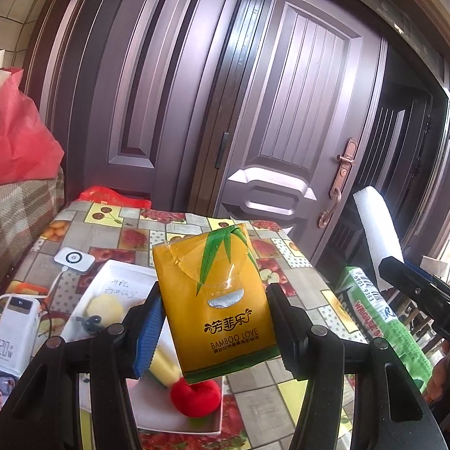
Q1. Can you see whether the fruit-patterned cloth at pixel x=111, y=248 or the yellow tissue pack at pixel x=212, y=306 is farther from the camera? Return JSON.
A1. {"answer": "fruit-patterned cloth"}

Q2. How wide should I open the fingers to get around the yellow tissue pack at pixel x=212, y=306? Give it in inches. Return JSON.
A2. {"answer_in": 1.9}

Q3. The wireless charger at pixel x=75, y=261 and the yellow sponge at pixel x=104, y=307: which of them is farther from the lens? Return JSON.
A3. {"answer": "wireless charger"}

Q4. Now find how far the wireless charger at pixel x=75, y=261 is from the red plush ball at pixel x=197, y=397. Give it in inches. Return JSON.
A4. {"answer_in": 15.2}

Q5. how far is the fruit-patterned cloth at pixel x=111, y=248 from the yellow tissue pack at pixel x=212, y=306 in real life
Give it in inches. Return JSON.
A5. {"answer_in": 19.9}

